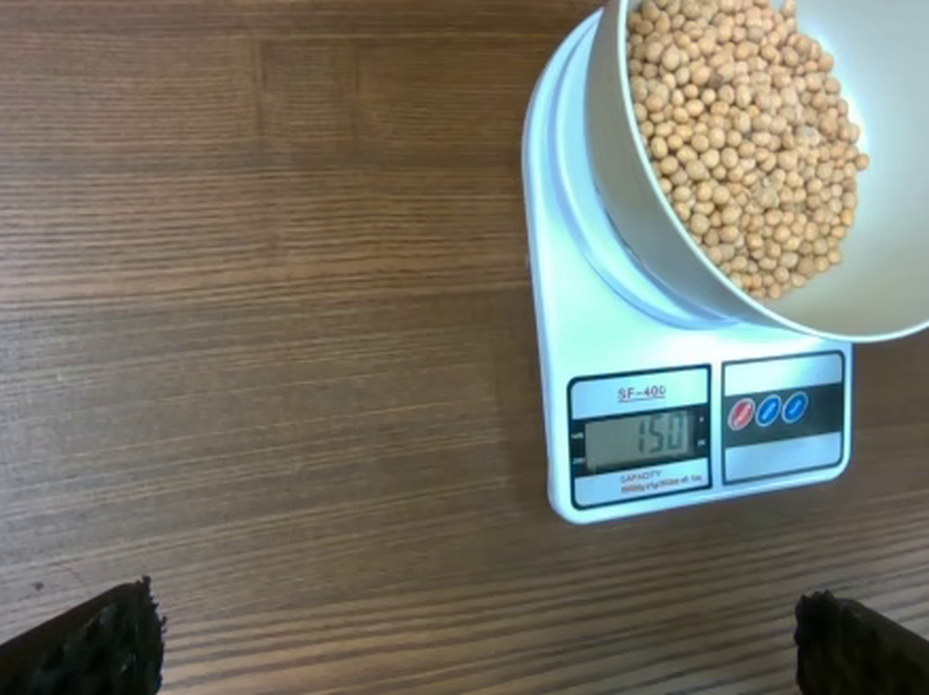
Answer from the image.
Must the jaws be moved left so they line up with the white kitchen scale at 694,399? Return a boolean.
false
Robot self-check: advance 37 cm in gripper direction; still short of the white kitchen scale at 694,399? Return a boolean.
false
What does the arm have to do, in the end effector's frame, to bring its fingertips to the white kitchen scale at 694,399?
8.5 cm right / 6.3 cm down / 19.0 cm forward
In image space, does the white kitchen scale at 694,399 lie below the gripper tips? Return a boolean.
false
